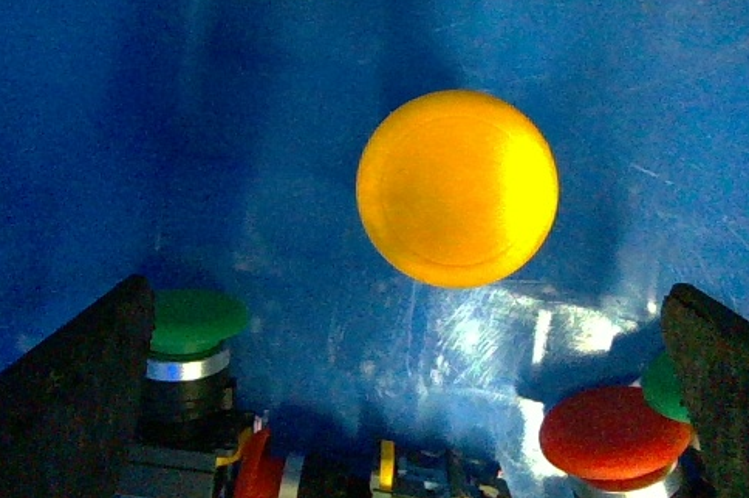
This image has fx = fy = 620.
After swapping the positions of the yellow button @ column 457, row 189 and the red button @ column 616, row 432 in an editor, which side of the red button @ column 616, row 432 is the yellow button @ column 457, row 189 on, right or left?
Right
Which side of the photo, top or bottom, should a crop start from so that the red button @ column 616, row 432 disappears before the yellow button @ column 457, row 189?
Bottom
After rotating the frame by 180°, which direction from the red button @ column 616, row 432, right or left, would you look to find the yellow button @ column 457, row 189?
Right
